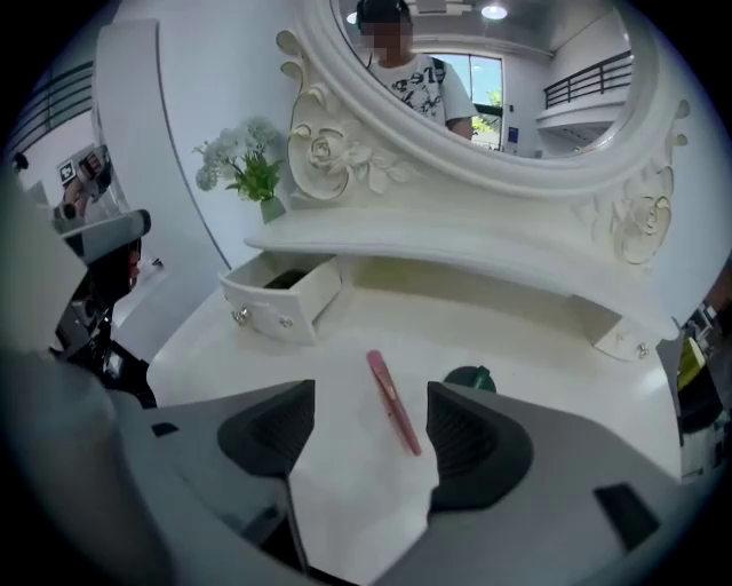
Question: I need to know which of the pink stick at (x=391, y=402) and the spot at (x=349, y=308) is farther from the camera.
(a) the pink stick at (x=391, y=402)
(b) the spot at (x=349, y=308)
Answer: (b) the spot at (x=349, y=308)

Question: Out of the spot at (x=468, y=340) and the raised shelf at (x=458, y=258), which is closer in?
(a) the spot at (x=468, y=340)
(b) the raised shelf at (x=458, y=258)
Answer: (b) the raised shelf at (x=458, y=258)

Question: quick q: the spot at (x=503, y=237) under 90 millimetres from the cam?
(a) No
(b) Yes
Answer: (a) No

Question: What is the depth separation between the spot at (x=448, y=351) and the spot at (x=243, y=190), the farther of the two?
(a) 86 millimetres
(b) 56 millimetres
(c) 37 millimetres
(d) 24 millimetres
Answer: (c) 37 millimetres

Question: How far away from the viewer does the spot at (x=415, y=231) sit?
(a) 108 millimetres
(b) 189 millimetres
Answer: (b) 189 millimetres

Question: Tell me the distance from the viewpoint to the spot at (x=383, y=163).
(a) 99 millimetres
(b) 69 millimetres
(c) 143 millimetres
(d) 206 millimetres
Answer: (d) 206 millimetres

